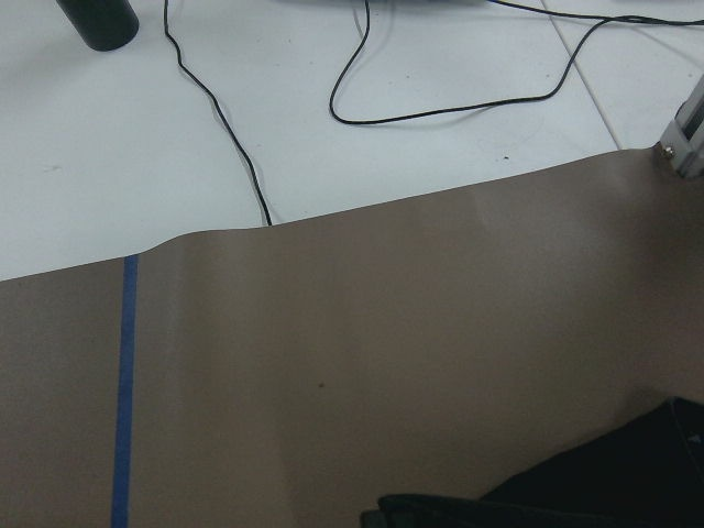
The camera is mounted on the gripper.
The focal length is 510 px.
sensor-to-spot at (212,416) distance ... 30.1 cm
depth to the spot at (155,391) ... 31.3 cm
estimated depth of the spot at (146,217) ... 50.3 cm
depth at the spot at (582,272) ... 31.0 cm
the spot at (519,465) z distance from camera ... 26.8 cm
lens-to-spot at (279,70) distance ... 57.4 cm
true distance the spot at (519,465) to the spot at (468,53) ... 43.9 cm
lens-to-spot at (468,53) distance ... 55.0 cm
